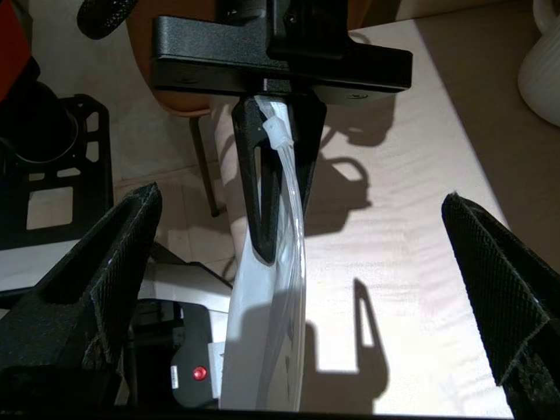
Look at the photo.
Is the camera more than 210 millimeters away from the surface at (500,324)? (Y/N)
N

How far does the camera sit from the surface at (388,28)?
Approx. 36.8 centimeters

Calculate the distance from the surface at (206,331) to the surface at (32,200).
Approx. 41.4 centimeters

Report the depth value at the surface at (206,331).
Approx. 76.4 centimeters

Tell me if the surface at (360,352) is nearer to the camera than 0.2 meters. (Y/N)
N

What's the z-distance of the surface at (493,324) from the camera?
Approx. 9.1 centimeters

